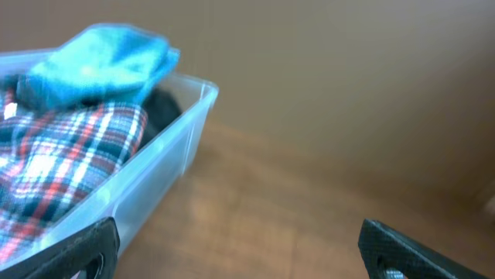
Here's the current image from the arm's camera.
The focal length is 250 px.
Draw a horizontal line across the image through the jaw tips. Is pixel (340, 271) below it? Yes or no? Yes.
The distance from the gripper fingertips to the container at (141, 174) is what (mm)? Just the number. 142
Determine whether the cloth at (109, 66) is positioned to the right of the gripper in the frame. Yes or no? No.
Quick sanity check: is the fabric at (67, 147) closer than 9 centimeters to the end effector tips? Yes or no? No.
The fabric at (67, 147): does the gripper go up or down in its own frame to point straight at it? down
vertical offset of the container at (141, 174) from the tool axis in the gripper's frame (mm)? down 43
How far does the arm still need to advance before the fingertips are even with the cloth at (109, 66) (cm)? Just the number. 32.3
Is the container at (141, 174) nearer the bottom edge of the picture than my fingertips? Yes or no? No.
